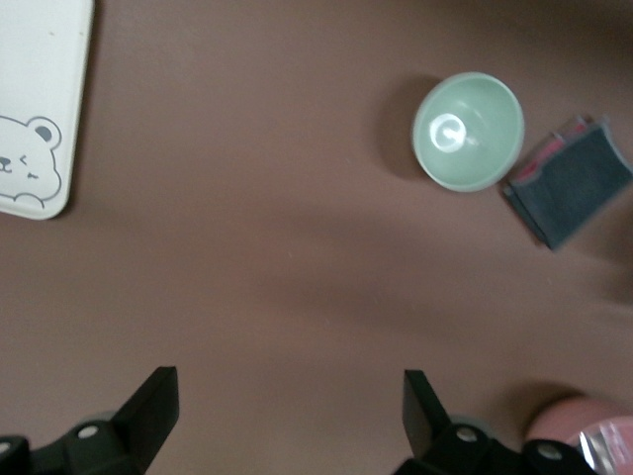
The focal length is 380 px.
Does the small pale green bowl @ [466, 131] lie closer than 80 cm to the tips of the claw? True or false?
True.
Does the cream rectangular bear-printed tray @ [40, 108] lie closer than 20 cm to the tips of the claw? True or false?
False.
